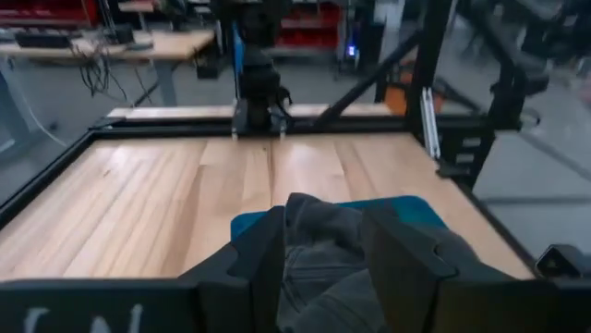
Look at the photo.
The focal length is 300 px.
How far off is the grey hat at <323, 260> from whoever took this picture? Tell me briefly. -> 30.4 centimetres or so.
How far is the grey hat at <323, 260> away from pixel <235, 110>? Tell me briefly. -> Roughly 56.9 centimetres in a straight line.
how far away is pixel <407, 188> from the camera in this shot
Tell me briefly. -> Roughly 56.2 centimetres.
